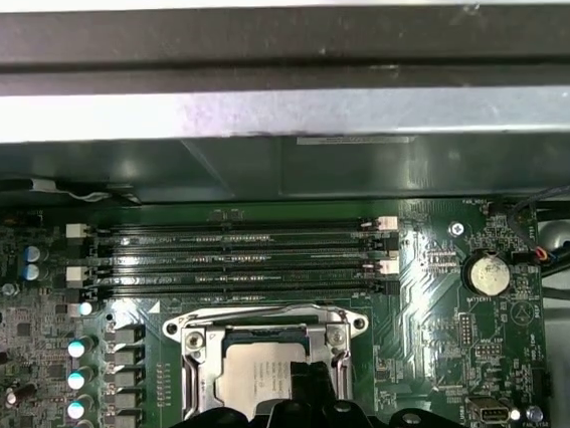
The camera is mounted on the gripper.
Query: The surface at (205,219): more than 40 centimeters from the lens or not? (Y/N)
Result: N
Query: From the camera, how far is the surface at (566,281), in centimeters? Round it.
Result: 22
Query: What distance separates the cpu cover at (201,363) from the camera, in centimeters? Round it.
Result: 19
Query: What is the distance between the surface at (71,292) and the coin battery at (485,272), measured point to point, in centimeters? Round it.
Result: 20
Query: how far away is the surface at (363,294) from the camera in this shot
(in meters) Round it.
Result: 0.20
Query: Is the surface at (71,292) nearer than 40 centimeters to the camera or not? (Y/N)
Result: Y
